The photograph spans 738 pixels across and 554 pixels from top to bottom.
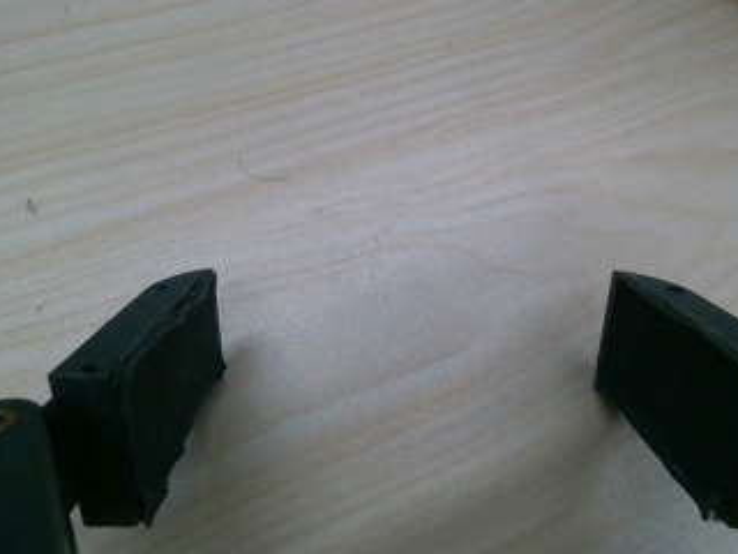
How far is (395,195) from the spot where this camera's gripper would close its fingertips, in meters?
0.03

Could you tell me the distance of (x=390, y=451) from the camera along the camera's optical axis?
0.10 metres

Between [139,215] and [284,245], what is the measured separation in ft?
0.12

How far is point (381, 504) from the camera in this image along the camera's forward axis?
91mm

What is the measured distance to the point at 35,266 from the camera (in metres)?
0.11

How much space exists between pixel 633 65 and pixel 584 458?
11.7cm

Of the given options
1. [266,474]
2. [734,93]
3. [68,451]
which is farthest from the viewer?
[734,93]

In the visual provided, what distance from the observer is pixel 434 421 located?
3.87 inches

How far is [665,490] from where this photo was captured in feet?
0.30

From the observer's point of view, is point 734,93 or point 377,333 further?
point 734,93

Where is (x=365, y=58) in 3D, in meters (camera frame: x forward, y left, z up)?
(0.148, 0.001, 0.065)

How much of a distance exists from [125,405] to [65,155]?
0.10 meters

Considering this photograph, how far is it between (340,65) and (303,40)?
1.6 centimetres

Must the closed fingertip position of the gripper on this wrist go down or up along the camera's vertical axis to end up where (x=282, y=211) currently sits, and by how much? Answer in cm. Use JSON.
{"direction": "up", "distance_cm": 2.4}

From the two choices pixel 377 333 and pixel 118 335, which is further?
pixel 377 333

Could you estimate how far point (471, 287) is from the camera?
4.42 inches

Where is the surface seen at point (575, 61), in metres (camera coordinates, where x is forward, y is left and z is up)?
(0.148, -0.061, 0.064)

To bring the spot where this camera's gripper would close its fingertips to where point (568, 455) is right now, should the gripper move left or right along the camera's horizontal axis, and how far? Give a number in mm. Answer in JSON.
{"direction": "right", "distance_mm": 28}

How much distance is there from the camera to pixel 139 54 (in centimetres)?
14.9

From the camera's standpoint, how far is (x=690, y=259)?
116mm

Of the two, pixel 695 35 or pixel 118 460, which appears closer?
pixel 118 460

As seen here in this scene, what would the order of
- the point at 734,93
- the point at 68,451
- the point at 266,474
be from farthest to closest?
the point at 734,93, the point at 266,474, the point at 68,451

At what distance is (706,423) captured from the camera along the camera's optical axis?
0.07 meters

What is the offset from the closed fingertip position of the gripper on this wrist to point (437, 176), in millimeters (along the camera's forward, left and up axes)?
(14, -8, 33)

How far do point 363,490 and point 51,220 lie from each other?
0.317 ft

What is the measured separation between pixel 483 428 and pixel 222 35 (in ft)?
0.44

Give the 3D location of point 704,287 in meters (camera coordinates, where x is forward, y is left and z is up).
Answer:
(0.112, -0.076, -0.002)
